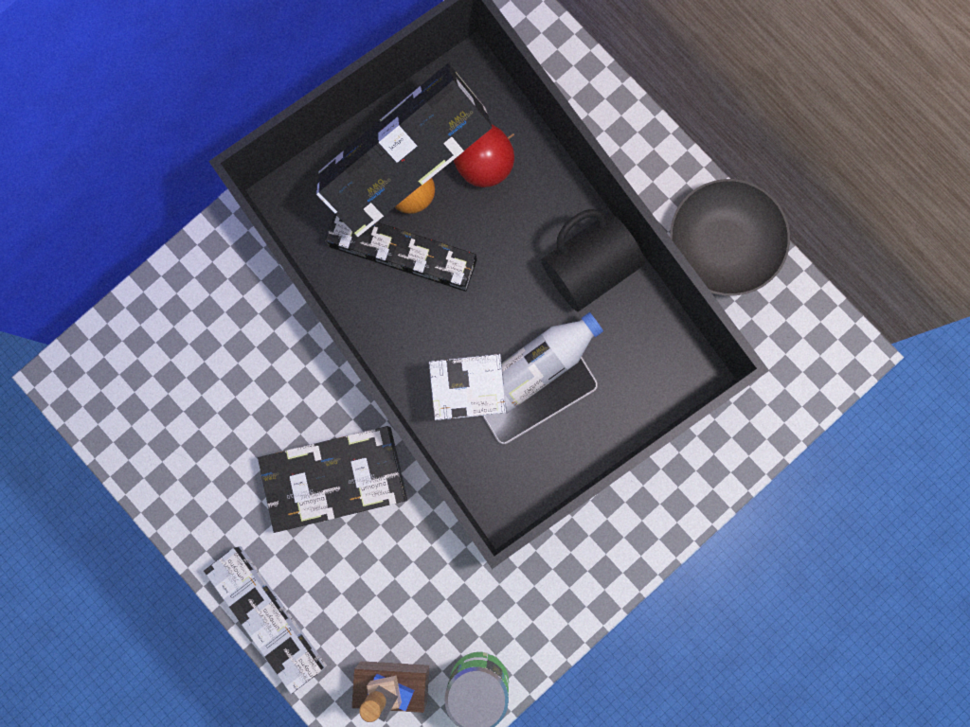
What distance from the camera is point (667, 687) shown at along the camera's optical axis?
191.4 centimetres

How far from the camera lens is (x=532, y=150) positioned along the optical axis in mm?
1344

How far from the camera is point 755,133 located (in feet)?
4.504

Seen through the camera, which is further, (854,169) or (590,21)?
(590,21)

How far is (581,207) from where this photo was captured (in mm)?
1334

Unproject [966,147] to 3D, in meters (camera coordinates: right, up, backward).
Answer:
(0.482, 0.217, -1.010)

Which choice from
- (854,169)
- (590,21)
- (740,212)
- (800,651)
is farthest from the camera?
(800,651)

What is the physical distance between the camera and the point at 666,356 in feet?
4.294

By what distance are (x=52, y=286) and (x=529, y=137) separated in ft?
2.403

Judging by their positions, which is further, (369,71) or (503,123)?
(503,123)

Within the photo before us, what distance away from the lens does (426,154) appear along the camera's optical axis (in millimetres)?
1189

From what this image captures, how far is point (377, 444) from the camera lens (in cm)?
127.1

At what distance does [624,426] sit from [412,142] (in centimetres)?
44.7

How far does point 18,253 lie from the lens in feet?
4.403

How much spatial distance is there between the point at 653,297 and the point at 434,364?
31.0 cm

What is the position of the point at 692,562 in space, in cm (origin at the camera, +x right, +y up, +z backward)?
(39.9, -38.3, -193.8)

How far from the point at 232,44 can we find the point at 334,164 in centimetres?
23.8
